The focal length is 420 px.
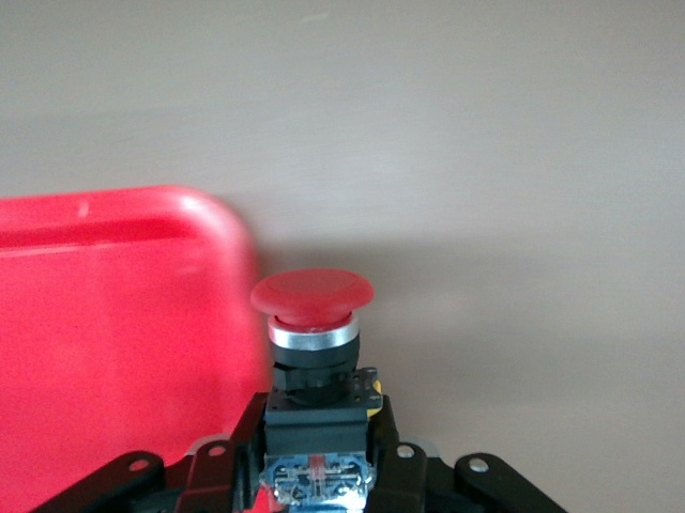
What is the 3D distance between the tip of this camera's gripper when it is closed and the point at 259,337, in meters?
0.056

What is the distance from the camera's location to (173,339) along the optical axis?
0.219 m

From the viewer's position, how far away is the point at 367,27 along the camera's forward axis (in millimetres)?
209

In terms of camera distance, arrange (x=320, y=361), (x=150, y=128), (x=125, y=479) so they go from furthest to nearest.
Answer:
(x=150, y=128), (x=320, y=361), (x=125, y=479)

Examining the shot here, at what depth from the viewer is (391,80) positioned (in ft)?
0.695

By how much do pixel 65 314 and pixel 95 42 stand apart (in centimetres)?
14.0

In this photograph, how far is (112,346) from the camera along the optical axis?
0.218 meters

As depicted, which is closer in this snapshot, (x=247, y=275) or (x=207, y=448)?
(x=207, y=448)

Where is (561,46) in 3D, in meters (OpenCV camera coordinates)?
(0.112, -0.112, 0.213)

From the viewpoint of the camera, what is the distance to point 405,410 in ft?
0.746

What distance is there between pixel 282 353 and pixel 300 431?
24mm

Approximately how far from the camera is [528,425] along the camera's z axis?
9.08 inches

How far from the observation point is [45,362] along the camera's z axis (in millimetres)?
217

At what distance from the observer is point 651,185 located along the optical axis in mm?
221

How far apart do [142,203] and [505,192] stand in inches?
7.11

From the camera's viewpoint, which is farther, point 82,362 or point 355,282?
point 82,362

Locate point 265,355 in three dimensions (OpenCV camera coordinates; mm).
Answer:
(-40, 47, 207)

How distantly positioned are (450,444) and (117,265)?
0.204 meters

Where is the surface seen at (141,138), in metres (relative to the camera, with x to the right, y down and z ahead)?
(-0.104, -0.063, 0.210)

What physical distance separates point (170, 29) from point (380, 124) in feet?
0.379

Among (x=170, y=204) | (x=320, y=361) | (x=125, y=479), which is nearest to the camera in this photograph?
(x=125, y=479)

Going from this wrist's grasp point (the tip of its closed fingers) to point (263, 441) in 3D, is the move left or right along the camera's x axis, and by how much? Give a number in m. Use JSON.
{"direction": "left", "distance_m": 0.018}

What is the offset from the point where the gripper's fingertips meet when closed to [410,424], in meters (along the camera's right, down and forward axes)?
(0.046, 0.028, 0.064)

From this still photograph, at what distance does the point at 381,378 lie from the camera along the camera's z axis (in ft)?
0.738

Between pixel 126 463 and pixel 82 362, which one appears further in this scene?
pixel 82 362

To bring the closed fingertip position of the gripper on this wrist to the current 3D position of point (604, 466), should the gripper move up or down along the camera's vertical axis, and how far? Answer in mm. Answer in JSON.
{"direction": "down", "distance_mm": 55}

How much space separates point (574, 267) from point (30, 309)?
289mm
